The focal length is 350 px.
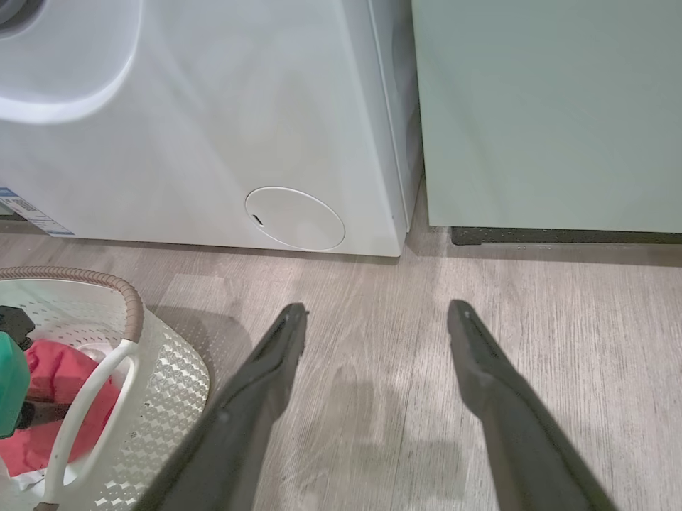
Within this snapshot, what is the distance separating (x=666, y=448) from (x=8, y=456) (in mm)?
637

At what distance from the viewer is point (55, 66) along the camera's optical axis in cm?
30.7

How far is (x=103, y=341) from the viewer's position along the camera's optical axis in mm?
452

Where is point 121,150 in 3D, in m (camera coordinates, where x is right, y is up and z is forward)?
(-0.218, 0.105, 0.359)

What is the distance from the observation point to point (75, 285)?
0.359 metres

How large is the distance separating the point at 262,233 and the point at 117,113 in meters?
0.184

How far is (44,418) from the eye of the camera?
0.368 meters

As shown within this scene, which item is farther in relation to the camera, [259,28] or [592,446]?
[592,446]

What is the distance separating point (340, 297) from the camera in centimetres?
43.3

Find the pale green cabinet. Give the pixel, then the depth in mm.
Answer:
[616, 113], 205 mm

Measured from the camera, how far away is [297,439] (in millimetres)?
352

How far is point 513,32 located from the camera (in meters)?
0.182

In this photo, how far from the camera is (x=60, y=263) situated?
0.631m

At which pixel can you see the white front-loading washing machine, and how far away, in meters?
(203,128), 0.301 meters

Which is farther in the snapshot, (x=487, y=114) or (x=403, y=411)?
(x=403, y=411)

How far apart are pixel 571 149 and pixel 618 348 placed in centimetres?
22.0

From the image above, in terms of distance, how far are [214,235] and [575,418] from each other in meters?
0.455

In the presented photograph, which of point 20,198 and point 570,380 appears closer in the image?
point 570,380

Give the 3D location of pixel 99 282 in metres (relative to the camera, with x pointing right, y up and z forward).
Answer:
(-0.225, -0.026, 0.341)

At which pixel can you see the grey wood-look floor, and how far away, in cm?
(558, 369), 32.4 cm
